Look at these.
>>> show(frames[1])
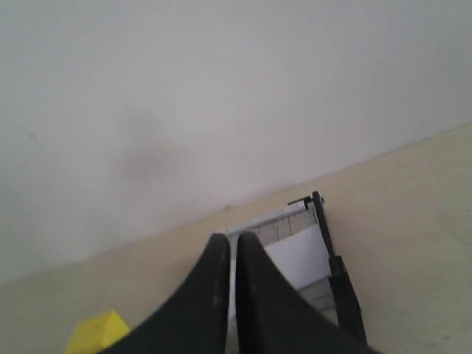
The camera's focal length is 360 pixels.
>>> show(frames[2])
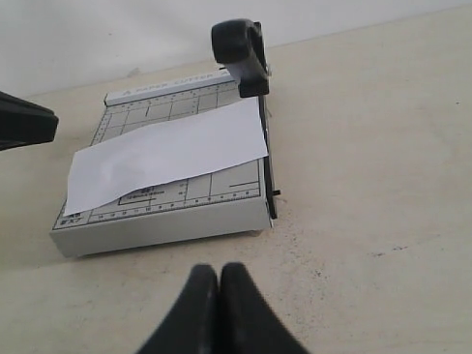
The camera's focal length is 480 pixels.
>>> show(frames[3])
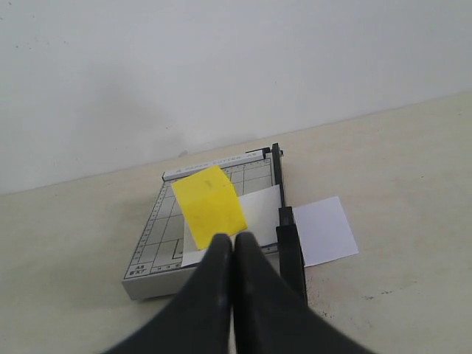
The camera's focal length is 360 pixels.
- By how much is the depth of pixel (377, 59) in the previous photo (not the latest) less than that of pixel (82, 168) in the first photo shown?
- 20.2 cm.
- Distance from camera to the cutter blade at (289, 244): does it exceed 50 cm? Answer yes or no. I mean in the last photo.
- No.
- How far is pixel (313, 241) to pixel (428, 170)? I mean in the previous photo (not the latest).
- 11.6 cm.
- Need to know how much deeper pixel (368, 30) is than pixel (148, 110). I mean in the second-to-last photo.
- 11.7 cm.
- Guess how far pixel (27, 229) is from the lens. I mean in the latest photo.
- 65.3 cm.
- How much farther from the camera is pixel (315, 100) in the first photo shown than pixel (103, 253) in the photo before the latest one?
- 24.5 cm.
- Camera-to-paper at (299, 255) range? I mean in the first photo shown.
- 48.3 cm.
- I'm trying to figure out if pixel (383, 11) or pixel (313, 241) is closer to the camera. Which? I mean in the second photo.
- Pixel (313, 241).
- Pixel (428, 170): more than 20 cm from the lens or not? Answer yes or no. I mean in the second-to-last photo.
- Yes.
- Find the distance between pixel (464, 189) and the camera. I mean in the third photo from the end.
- 50.8 cm.
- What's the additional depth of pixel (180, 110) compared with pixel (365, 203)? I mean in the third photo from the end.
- 10.1 cm.
